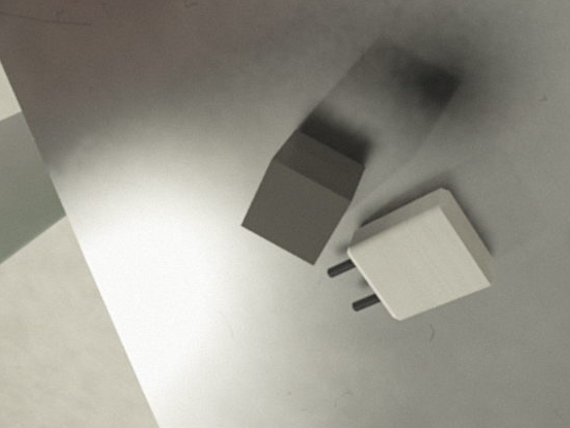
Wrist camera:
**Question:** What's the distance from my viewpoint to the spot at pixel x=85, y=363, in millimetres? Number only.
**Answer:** 1306

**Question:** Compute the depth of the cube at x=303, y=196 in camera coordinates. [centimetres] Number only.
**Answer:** 19.5

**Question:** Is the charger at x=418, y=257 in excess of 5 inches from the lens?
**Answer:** Yes

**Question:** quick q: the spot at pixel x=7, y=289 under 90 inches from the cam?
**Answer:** Yes

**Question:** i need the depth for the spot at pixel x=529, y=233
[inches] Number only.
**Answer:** 8.3

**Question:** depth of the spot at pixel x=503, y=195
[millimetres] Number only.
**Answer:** 207

